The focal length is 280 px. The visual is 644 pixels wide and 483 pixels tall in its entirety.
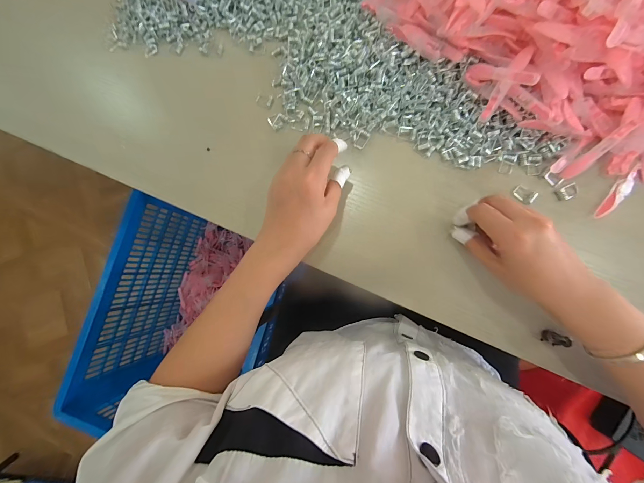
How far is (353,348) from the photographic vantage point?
0.889 ft

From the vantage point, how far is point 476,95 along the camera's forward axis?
12.35 inches

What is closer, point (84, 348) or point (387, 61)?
point (387, 61)

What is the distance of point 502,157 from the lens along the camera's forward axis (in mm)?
323

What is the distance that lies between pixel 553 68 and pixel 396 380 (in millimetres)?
335

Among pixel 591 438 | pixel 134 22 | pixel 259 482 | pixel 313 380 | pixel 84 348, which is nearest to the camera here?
pixel 259 482

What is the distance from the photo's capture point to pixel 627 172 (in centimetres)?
30.2

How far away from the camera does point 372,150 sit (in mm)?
349

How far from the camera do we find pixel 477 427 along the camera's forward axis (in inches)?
8.13

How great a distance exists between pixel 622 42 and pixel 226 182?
495 millimetres

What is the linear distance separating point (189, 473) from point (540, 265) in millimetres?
315

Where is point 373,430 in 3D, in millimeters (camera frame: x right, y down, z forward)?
(36, 132, 194)

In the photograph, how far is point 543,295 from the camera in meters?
0.249

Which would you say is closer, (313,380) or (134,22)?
(313,380)

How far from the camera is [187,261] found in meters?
1.054

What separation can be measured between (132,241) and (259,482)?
0.796 m

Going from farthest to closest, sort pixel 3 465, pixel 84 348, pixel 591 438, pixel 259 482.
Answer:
pixel 3 465 → pixel 84 348 → pixel 591 438 → pixel 259 482

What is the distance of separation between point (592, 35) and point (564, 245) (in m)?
0.193

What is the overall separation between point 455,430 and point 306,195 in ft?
0.728

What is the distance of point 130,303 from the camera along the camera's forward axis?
83.9 centimetres

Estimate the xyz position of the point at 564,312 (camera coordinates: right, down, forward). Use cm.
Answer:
(21.3, 6.3, 24.4)

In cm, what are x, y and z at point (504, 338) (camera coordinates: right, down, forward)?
(20.1, 10.7, 30.6)
